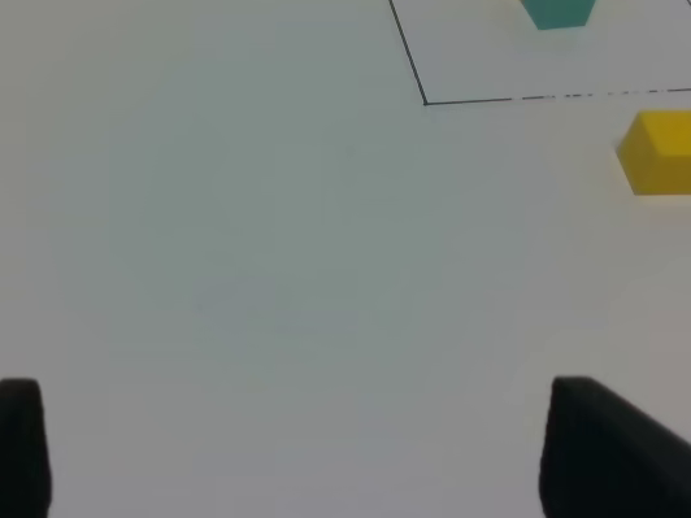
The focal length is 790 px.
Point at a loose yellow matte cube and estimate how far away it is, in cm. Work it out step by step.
Pixel: (655, 152)
Opposite edges: (653, 111), (653, 195)
Size in pixels = 195 - 111 = 84 px
True size ≈ 5.4 cm
Distance = focal length * true size / size in pixels = 790 * 5.4 / 84 = 50.8 cm
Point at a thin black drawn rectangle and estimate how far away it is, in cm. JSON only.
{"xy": [426, 103], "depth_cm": 56.3}
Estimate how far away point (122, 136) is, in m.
0.53
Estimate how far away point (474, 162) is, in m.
0.53
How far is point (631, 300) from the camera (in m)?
0.46
